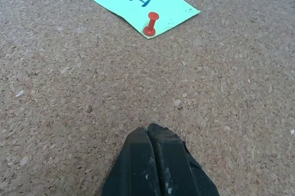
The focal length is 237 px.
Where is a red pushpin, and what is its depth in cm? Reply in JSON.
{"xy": [150, 23], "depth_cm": 14.4}
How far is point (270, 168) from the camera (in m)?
0.103
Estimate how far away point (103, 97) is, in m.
0.117
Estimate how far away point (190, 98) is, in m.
0.122
